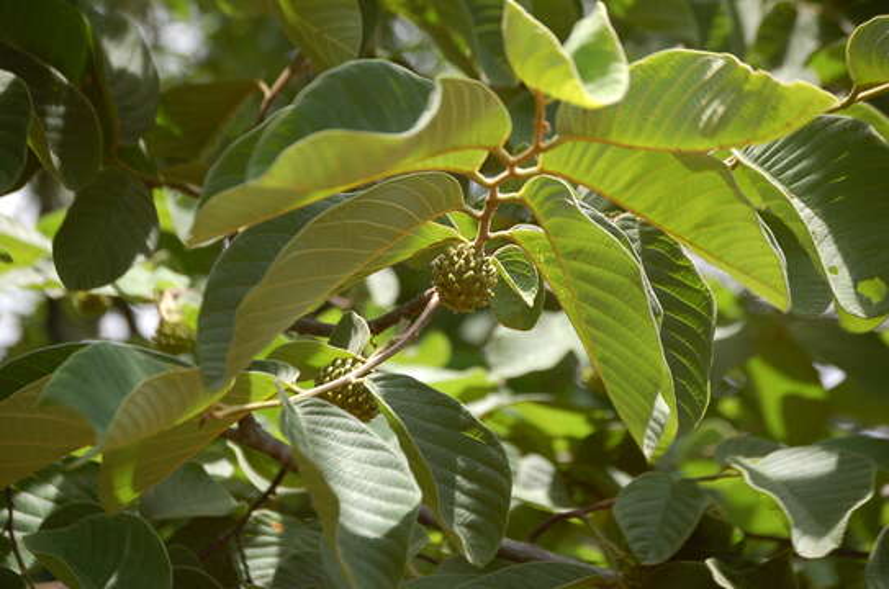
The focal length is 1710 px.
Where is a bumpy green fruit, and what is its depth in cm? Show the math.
Location: (464, 278)
Edges: (449, 247), (480, 308)
Apparent span = sqrt((480 - 449)^2 + (308 - 247)^2) = 68 px
Physical span: about 3.0 cm
Depth = focal length * physical span / apparent span = 1710 * 3.0 / 68 = 75.4 cm
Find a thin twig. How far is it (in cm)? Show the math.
Location: (347, 377)
Edges: (210, 416), (437, 306)
Apparent span = sqrt((437 - 210)^2 + (416 - 306)^2) = 252 px
Physical span: about 11.0 cm
Depth = focal length * physical span / apparent span = 1710 * 11.0 / 252 = 74.6 cm
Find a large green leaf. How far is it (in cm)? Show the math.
Location: (354, 139)
Edges: (197, 215), (491, 94)
Apparent span = sqrt((491 - 197)^2 + (215 - 94)^2) = 318 px
Physical span: about 11.6 cm
Depth = focal length * physical span / apparent span = 1710 * 11.6 / 318 = 62.4 cm
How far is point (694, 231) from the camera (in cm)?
68.7
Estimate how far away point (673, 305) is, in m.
0.776
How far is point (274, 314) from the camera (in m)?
0.649
